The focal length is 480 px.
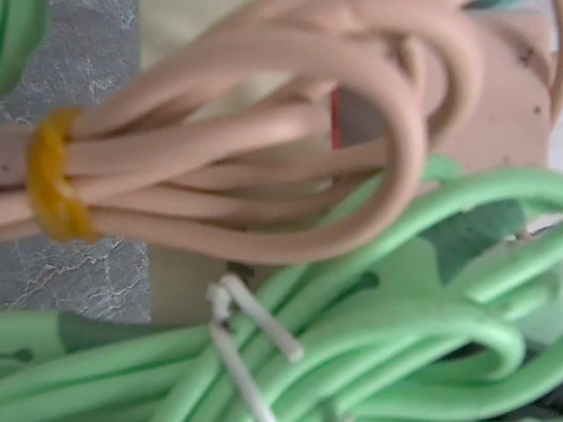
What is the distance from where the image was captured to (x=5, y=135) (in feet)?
0.20

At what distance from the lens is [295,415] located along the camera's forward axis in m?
0.07

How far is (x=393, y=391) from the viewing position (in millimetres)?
71

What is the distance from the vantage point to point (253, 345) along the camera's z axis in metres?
0.07

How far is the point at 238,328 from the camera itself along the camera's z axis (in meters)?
0.07

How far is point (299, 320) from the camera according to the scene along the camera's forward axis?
68 mm
